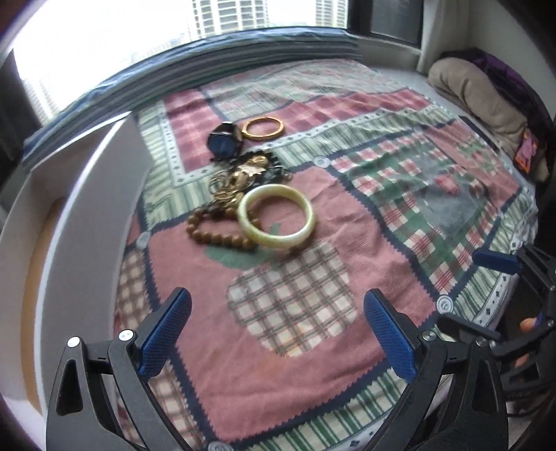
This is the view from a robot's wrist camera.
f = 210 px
Operator: What depth does the camera see the point at (371, 262) at? Report lengths in inches. Reply in plain English.
Robot: The image puts the point at (371, 262) at a depth of 7.5 inches.
Operator: How far does the camera sit from the point at (245, 189)? Report lengths in inches. Reply in plain English.
Robot: Along the camera's viewing axis, the point at (245, 189) is 9.3 inches out.
Operator: What's the length of the vector from the point at (371, 262) to the point at (214, 103)? Report lengths in inches. Reply in plain English.
Robot: The estimated distance from the point at (214, 103) to the point at (371, 262) is 16.7 inches.
Operator: What is the distance between the camera and the point at (214, 103)? Report lengths in inches. Reply in plain English.
Robot: In this image, the depth of the point at (214, 103) is roughly 15.3 inches.
Operator: From this vantage point, how far off is the point at (214, 320)? Report lengths in inches. Reply in plain English.
Robot: The camera is separated from the point at (214, 320) by 6.7 inches.
